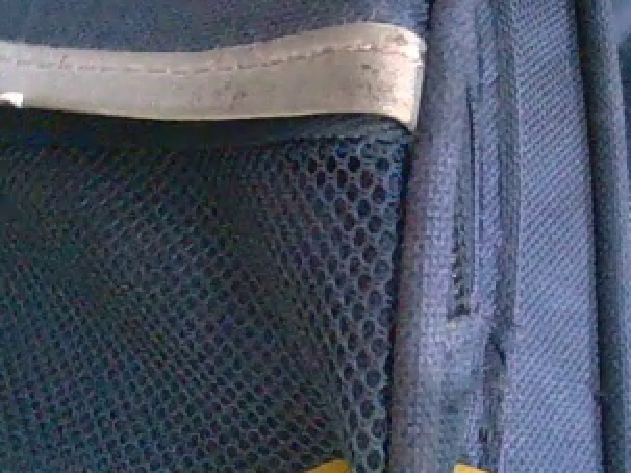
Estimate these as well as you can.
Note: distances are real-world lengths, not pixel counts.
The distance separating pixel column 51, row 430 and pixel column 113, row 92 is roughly 1.8 inches.
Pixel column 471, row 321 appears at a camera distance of 3.1 inches.
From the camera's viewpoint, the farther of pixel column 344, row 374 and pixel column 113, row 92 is pixel column 113, row 92.
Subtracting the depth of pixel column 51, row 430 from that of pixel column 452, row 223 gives -1.5 inches.
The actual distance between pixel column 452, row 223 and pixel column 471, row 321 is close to 0.4 inches.
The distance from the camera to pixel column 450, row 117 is 3.1 inches.
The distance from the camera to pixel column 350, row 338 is 3.1 inches.
